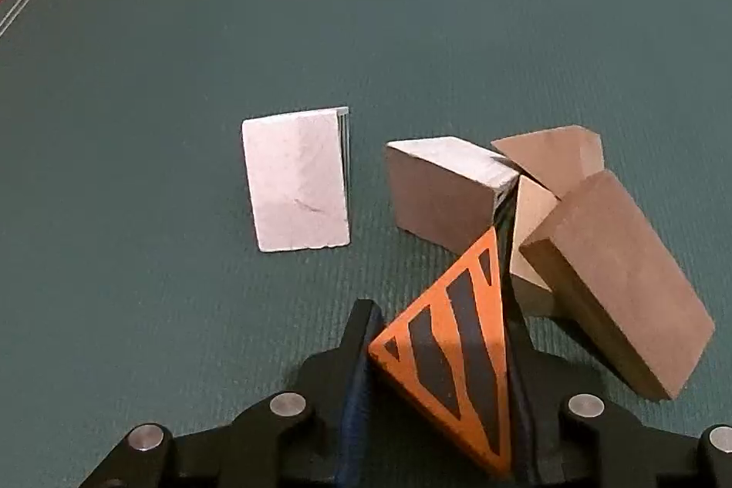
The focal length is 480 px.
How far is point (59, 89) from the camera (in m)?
0.195
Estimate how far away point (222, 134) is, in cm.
17.1
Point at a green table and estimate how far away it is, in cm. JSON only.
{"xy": [123, 99], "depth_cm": 18.6}
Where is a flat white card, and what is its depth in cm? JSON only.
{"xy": [298, 193], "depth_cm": 13.9}
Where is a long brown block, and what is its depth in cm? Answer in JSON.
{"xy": [617, 277], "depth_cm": 10.8}
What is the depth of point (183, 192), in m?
0.155
